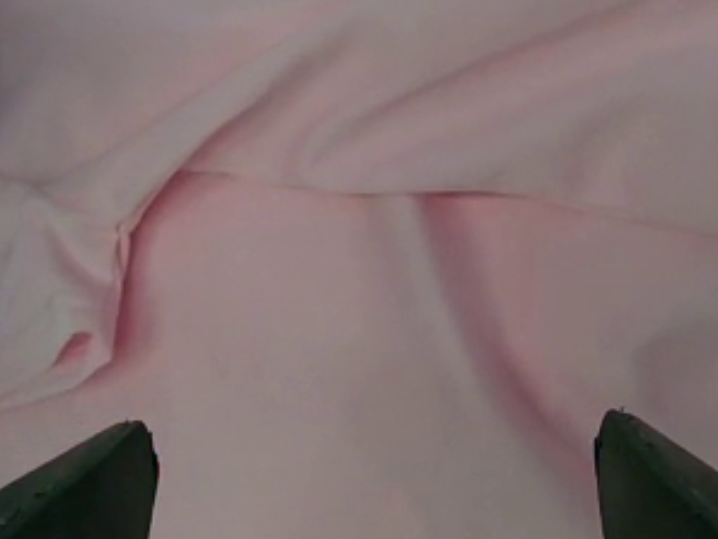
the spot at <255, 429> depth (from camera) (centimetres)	34.3
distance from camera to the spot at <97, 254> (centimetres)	38.0
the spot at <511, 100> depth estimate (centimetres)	29.2
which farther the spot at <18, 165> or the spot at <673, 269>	spot at <18, 165>
